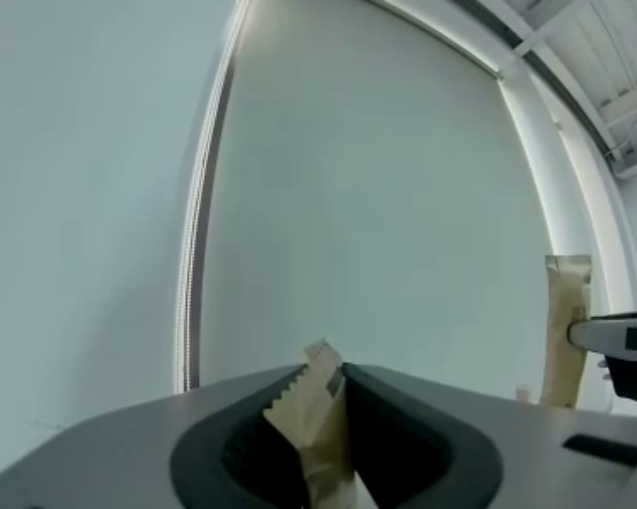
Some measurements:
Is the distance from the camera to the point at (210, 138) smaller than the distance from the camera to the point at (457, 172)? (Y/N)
Y
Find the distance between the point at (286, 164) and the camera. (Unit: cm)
Approximately 55.7 cm
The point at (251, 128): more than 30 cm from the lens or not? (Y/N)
Y
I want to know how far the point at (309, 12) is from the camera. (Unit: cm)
Approximately 74.8 cm
